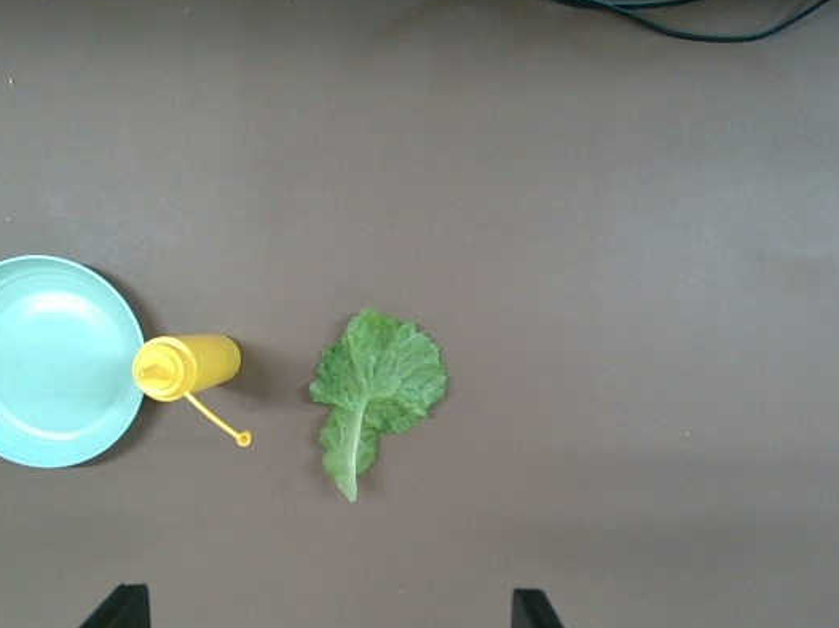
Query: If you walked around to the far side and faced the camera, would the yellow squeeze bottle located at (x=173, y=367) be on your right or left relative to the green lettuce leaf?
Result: right
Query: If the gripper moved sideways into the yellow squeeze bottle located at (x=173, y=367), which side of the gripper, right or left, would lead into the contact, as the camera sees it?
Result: left
